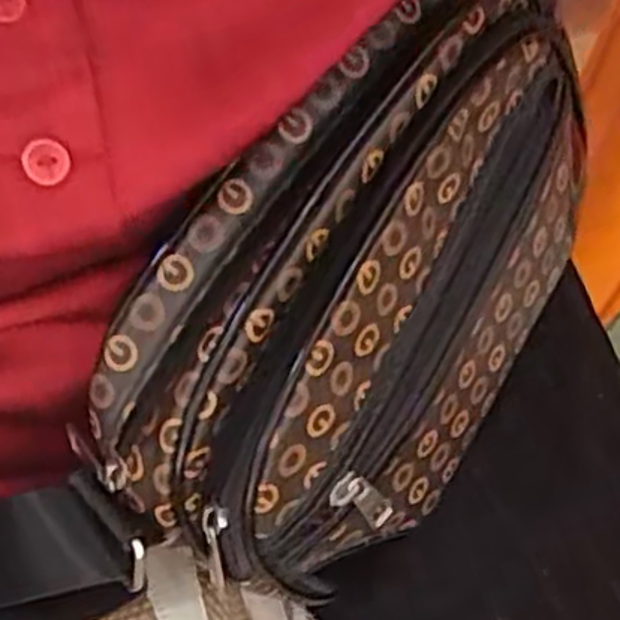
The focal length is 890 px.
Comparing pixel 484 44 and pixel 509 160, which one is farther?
pixel 509 160

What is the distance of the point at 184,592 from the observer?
323mm

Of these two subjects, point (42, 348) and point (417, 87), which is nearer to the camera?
point (417, 87)

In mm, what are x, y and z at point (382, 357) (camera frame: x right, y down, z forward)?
(23, 15, 277)

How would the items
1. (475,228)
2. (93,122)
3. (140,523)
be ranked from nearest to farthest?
(93,122)
(140,523)
(475,228)

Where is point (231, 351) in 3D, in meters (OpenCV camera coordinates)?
(-0.022, 0.011, 0.250)

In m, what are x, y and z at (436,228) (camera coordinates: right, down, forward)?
(0.040, -0.026, 0.284)

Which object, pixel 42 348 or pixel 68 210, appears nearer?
pixel 68 210

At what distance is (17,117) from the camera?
240mm

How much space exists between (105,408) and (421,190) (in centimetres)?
11.5

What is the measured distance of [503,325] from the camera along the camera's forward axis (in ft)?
1.061

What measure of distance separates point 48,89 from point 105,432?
0.101m

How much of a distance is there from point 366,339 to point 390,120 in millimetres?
64

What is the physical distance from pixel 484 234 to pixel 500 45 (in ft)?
0.200

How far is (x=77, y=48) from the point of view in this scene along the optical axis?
0.235 m

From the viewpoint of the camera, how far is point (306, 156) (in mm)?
274

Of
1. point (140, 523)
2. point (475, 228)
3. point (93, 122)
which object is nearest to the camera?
point (93, 122)

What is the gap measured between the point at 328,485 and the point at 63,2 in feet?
0.501

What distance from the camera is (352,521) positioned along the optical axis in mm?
291

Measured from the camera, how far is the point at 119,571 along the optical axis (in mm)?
277

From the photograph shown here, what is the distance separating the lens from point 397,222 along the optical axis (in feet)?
0.851

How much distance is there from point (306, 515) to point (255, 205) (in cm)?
9.6

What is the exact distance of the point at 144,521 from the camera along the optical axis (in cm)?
26.9
